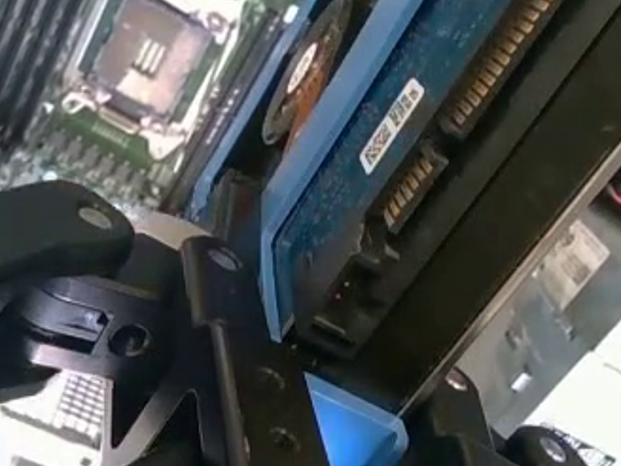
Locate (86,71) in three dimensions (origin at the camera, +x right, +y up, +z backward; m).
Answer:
(-0.129, 0.093, -0.431)

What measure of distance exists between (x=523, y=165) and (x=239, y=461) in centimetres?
5.4

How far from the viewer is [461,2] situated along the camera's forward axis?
112 mm

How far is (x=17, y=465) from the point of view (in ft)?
1.842

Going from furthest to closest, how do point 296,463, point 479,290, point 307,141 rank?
point 307,141
point 479,290
point 296,463

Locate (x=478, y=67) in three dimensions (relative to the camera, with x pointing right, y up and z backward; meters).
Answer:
(0.022, 0.022, -0.101)

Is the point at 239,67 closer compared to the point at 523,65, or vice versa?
the point at 523,65

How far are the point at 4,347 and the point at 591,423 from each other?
1.102 ft

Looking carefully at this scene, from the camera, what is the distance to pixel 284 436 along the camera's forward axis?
84 mm

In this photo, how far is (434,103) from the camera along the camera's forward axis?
0.343 ft

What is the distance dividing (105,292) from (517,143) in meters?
0.059

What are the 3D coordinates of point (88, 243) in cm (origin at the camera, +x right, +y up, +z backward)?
(-3.0, -0.1, -10.0)

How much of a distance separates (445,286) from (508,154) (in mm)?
20

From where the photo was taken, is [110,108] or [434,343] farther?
[110,108]

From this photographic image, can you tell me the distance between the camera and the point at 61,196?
10.7 centimetres

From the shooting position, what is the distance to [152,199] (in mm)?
466

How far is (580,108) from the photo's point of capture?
0.097 meters

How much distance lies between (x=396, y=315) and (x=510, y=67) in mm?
37

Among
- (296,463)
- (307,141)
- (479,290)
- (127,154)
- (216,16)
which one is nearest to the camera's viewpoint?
(296,463)

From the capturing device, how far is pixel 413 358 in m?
0.112

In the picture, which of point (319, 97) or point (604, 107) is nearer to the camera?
point (604, 107)

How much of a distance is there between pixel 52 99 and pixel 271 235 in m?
0.344

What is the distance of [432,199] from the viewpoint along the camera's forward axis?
0.344ft
